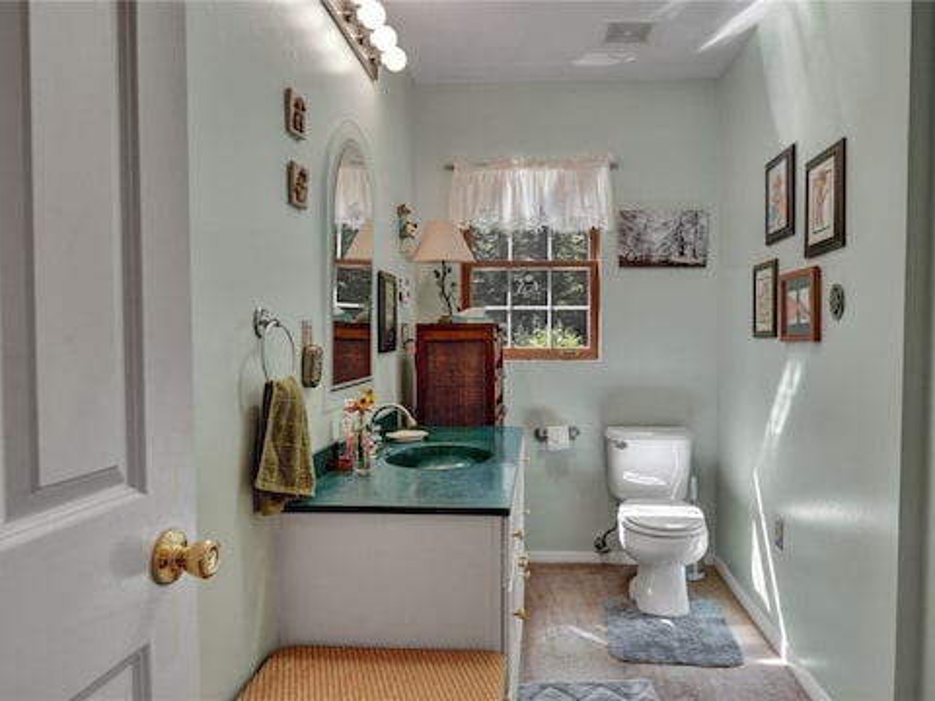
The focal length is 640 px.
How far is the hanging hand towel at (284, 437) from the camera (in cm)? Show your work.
Edge pixels: (269, 381), (283, 509)
Real size ≈ 29.3 cm
Size in the image = √((283 − 269)² + (509 − 381)²) = 129 px
Distance from the camera = focal length × real size ÷ size in the image = 640 × 29.3 ÷ 129 = 145.4 cm
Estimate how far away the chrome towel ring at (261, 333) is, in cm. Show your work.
Edge pixels: (254, 310), (270, 380)
Real size ≈ 16.8 cm
Size in the image = √((270 − 254)² + (380 − 310)²) = 72 px
Distance from the camera = focal length × real size ÷ size in the image = 640 × 16.8 ÷ 72 = 149.3 cm
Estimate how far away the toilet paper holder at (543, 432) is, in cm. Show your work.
Edge pixels: (533, 435), (580, 432)
Real size ≈ 25.3 cm
Size in the image = √((580 − 533)² + (435 − 432)²) = 47 px
Distance from the camera = focal length × real size ÷ size in the image = 640 × 25.3 ÷ 47 = 344.5 cm
